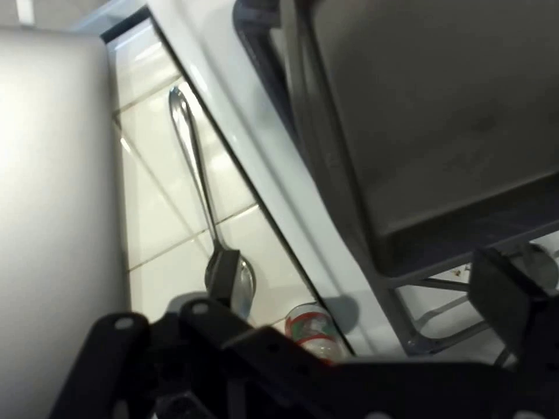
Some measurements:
**Please report the distance between the lens and the tiled worktop @ (147, 185). Report lengths in centimetres. Answer in a sentence.**
As far as I can tell, the tiled worktop @ (147, 185) is 33 centimeters from the camera.

**How far into the scene is the baking tray @ (449, 99), counting from the camera? Report lengths in centimetres. Answer in a sentence.**
From the viewpoint of this photo, the baking tray @ (449, 99) is 31 centimeters away.

**Can you tell how far point (356, 131) is from the camera? Report lengths in centimetres. Answer in a sentence.**
In camera coordinates, point (356, 131) has a depth of 31 centimeters.

**What is the range offset of point (115, 251) behind point (324, 179)? Report lengths in centimetres. Answer in a sentence.**
In this image, point (115, 251) is behind point (324, 179) by roughly 7 centimeters.

**distance camera point (303, 354)
Report lengths in centimetres. Answer in a sentence.**
In camera coordinates, point (303, 354) has a depth of 9 centimeters.

**If I'm looking through this camera, how far away is point (417, 70)? Report lengths in centimetres. Answer in a sentence.**
The distance between the lens and point (417, 70) is 30 centimeters.

